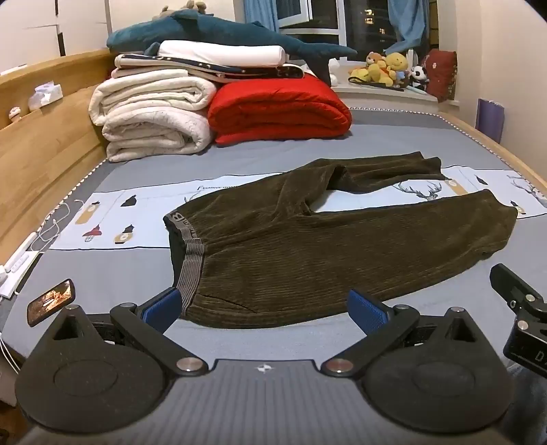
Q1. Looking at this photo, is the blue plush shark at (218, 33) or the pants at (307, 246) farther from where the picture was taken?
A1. The farther one is the blue plush shark.

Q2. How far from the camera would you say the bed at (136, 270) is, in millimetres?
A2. Maybe 503 mm.

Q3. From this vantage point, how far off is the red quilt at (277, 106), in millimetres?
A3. Approximately 900 mm.

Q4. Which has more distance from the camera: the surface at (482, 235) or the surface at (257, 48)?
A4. The farther one is the surface at (257, 48).

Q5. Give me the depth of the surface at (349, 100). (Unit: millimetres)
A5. 1370 mm.

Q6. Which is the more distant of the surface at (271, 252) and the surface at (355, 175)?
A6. The surface at (355, 175) is further away.

